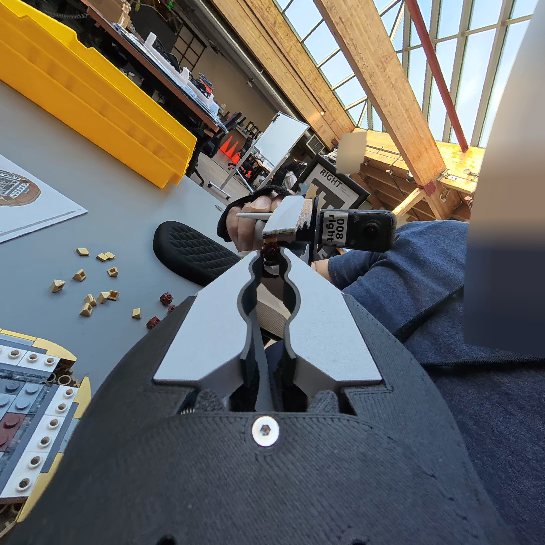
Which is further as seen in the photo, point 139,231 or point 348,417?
point 139,231

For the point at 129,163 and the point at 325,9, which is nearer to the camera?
the point at 129,163

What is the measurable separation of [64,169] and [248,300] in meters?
0.359

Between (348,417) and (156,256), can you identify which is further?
(156,256)

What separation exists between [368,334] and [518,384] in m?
0.187

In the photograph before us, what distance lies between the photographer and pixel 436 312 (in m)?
0.242

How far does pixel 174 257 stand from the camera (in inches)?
12.02

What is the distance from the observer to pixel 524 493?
13.9cm

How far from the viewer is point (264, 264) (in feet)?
0.481

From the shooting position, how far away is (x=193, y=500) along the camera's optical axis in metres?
0.041

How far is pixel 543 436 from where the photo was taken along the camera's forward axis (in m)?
0.149

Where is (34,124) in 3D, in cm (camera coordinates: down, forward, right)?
(-21.0, 32.4, -33.7)

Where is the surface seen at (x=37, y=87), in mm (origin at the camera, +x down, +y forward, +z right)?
(-284, 352, -361)

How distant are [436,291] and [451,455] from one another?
25.2cm

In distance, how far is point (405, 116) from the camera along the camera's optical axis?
4.167m

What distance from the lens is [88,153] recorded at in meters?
0.372

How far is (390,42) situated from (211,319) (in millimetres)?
5287

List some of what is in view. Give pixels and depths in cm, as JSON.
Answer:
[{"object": "grey table", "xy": [124, 205], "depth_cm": 33.7}, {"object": "whiteboard", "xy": [277, 139], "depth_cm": 301.1}]
